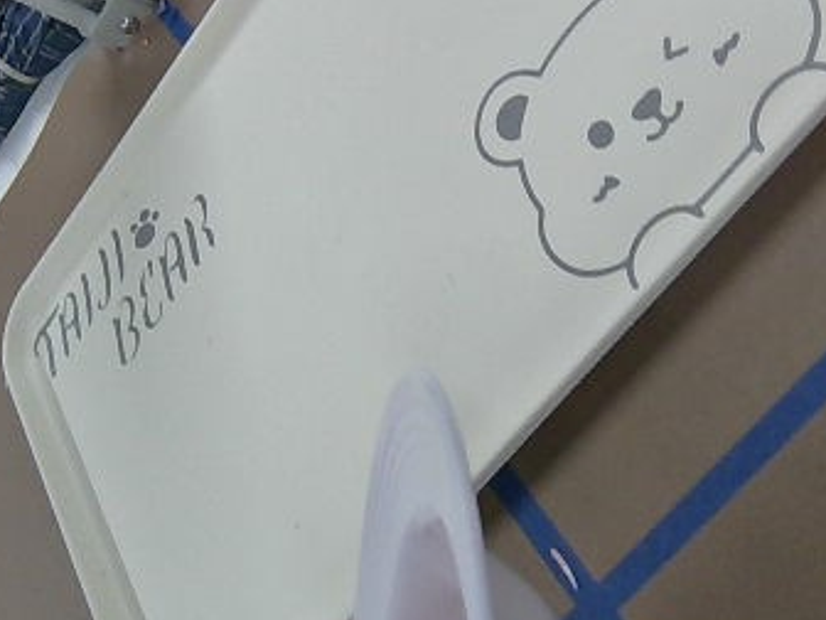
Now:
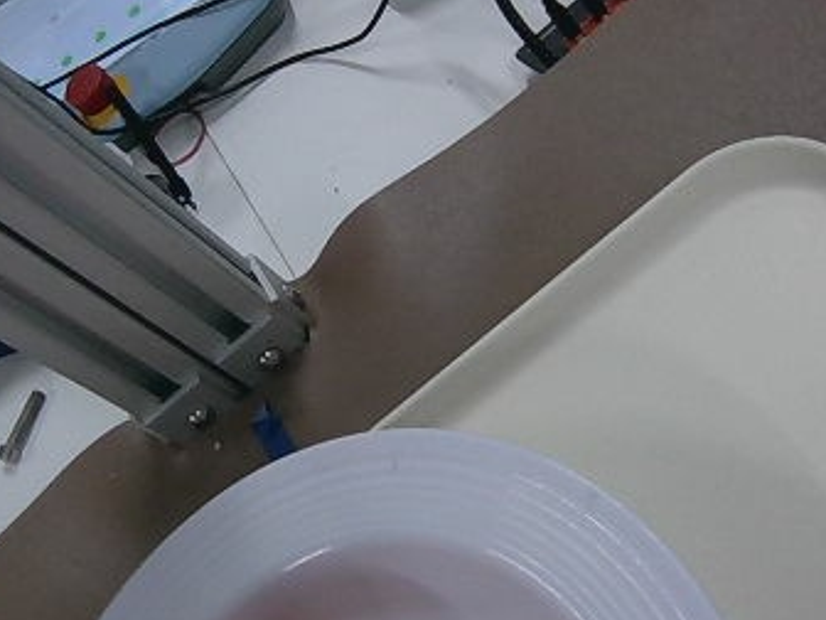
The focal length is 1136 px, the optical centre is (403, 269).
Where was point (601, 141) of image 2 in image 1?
out of view
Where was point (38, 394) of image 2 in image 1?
hidden
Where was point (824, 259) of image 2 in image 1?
out of view
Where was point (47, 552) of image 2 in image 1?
[59, 146]
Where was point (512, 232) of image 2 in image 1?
out of view
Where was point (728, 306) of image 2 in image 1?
out of view
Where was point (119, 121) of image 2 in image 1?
out of view
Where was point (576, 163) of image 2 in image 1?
out of view
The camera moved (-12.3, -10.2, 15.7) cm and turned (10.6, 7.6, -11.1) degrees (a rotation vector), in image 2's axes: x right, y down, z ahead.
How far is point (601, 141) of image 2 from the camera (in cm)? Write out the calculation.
Match in image 1: out of view, so can't triangulate
Depth by eye ≈ 38.5 cm
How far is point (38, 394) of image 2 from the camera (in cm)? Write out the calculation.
Match in image 1: hidden, so can't triangulate
Depth by eye ≈ 63.0 cm
